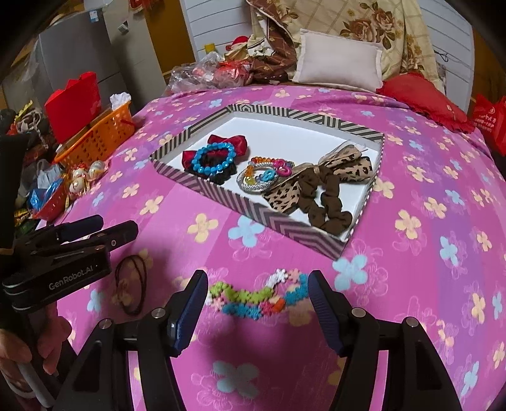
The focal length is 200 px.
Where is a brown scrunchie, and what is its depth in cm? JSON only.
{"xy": [340, 220], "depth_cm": 17.5}
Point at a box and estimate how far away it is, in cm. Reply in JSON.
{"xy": [297, 136], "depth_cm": 30.9}
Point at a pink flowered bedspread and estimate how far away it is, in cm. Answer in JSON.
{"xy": [422, 221], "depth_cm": 17.5}
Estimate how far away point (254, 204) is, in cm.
18.2
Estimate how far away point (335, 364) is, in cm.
11.6
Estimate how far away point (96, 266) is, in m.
0.09
